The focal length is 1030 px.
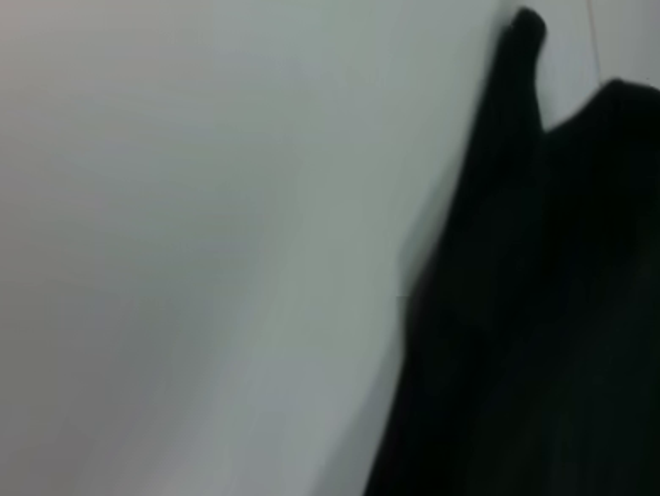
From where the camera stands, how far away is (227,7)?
0.566 feet

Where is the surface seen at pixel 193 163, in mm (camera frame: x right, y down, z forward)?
(-21, -13, 162)

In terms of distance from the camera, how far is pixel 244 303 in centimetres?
17.6

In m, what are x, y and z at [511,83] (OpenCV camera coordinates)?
(0.056, -0.051, 0.324)

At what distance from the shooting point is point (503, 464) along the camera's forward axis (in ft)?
0.878

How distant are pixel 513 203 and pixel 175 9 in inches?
6.51

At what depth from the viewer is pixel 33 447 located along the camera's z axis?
0.127 m

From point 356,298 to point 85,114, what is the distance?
0.094 meters

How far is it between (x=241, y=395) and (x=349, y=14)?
8.8cm

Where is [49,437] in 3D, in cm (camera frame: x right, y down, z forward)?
(-3.6, 2.4, 13.0)

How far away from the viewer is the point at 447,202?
27.5cm

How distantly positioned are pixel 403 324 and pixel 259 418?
7.2cm

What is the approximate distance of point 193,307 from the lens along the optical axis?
0.161 meters

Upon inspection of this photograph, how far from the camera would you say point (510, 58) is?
12.82 inches

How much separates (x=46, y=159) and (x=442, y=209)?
0.511 feet

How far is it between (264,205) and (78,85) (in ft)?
0.172

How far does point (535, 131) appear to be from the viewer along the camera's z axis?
0.333m

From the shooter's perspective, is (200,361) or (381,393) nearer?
(200,361)

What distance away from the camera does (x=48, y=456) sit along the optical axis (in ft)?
0.427

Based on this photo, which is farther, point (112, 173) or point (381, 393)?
point (381, 393)

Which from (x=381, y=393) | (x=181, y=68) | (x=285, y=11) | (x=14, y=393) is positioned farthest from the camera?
(x=381, y=393)

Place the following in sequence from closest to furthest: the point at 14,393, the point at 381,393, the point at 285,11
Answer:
the point at 14,393 → the point at 285,11 → the point at 381,393

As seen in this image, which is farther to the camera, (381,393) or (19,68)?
(381,393)
